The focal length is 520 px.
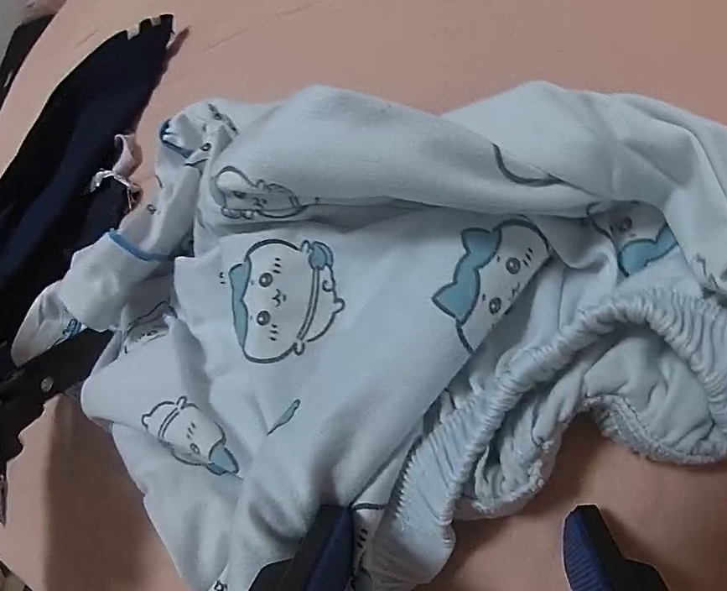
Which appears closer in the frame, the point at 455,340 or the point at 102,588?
the point at 455,340

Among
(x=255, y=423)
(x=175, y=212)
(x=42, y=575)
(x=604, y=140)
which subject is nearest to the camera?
(x=604, y=140)

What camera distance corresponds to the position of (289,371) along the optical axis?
150mm

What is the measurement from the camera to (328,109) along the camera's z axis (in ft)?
0.425

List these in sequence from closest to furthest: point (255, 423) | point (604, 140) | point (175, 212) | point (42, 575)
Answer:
point (604, 140), point (255, 423), point (175, 212), point (42, 575)

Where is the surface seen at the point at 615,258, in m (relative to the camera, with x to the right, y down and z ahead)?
(0.062, -0.011, 0.118)

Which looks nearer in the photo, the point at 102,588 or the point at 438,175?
the point at 438,175

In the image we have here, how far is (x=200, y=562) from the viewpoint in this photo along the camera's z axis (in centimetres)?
14.7

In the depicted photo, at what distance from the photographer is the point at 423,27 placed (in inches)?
8.94

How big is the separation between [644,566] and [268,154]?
13.4 centimetres

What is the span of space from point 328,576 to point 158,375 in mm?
110

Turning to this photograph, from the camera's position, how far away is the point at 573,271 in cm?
12.4

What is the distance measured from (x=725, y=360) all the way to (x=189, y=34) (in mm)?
450

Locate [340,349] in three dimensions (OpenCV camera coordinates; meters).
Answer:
(-0.006, 0.015, 0.141)

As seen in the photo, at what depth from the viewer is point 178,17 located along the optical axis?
43.1 centimetres

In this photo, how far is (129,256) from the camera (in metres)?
0.201

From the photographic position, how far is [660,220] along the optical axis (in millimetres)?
112

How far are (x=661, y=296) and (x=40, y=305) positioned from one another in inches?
11.00

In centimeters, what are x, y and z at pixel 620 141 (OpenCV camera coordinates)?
(5.8, -3.8, 10.7)

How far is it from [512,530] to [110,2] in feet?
3.008

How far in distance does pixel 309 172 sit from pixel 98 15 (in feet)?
2.726

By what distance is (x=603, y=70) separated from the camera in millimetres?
166

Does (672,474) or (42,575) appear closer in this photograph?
(672,474)
